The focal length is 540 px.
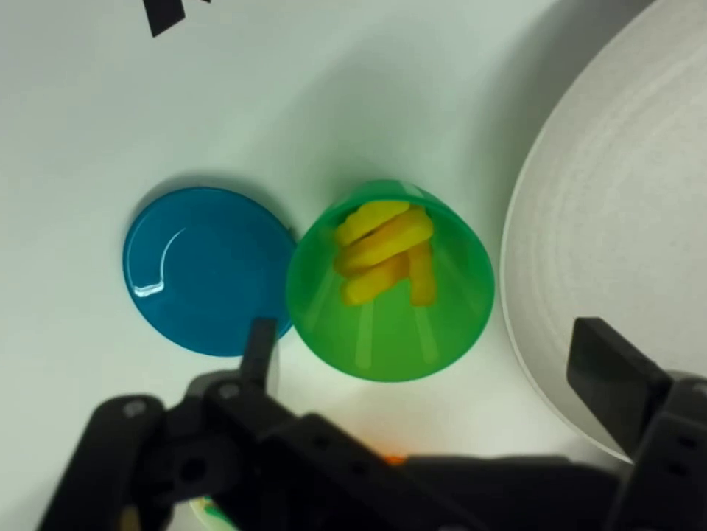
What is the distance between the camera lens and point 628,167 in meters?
0.257

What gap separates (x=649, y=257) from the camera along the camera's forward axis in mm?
274

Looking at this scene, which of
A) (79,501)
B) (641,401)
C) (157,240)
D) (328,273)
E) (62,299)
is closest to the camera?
(79,501)

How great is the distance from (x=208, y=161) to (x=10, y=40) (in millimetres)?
109

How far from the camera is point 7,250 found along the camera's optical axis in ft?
0.966

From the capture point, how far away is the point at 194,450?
0.363ft

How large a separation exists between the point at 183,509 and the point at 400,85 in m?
0.312

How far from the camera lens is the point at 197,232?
278mm

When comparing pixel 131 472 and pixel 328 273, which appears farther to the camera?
pixel 328 273

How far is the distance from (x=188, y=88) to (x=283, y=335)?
0.141 metres

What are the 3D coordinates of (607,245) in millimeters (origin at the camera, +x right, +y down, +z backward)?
(123, -9, -272)

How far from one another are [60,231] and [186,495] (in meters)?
0.226

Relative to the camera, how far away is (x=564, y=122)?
229mm

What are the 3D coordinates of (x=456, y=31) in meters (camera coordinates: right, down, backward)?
(0.045, -0.104, -0.244)

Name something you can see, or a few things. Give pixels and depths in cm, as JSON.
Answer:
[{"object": "green cup", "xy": [392, 344], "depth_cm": 24.1}, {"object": "blue dish", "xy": [208, 272], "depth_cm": 28.8}]

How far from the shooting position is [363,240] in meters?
0.255

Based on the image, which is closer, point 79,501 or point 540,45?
point 79,501

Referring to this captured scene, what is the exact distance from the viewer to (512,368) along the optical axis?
1.019 ft
